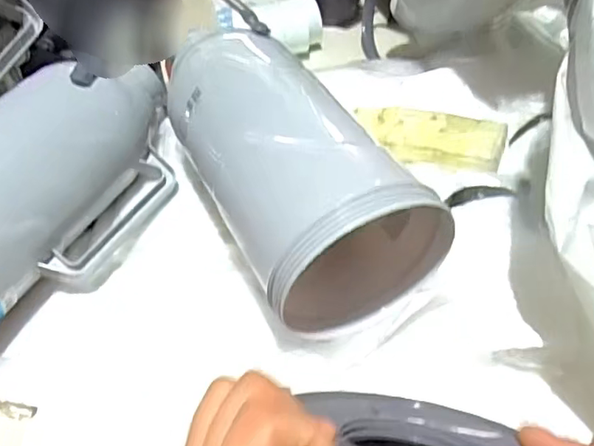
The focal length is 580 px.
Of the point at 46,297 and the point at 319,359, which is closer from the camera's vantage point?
the point at 319,359

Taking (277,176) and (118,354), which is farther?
(118,354)

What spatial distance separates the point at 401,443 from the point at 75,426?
0.34 metres

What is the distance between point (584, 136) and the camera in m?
0.43

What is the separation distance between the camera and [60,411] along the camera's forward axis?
0.52 meters

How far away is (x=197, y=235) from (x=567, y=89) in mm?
361

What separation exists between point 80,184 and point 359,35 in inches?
21.48

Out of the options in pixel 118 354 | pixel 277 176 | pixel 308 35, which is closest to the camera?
pixel 277 176

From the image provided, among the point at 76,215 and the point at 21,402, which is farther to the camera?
the point at 76,215

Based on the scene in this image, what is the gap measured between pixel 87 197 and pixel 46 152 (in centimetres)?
5.7

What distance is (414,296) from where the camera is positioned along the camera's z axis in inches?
19.89

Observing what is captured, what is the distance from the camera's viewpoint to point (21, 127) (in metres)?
0.56

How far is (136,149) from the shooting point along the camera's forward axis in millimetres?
629

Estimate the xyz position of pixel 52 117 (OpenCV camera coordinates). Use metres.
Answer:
(-0.243, -0.105, 0.577)

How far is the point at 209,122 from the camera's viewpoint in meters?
0.53

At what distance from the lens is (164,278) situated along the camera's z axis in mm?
583

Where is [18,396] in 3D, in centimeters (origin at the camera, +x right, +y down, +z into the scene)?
(-25.1, 15.6, 52.3)

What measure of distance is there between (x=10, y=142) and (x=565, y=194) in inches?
18.97

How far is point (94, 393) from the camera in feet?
1.74

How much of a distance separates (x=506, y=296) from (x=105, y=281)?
38.4 cm

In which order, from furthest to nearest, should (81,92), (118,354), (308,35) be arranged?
(308,35)
(81,92)
(118,354)

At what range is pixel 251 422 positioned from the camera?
0.693ft

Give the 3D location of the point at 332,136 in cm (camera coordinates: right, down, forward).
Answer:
(3.0, -7.3, 49.3)
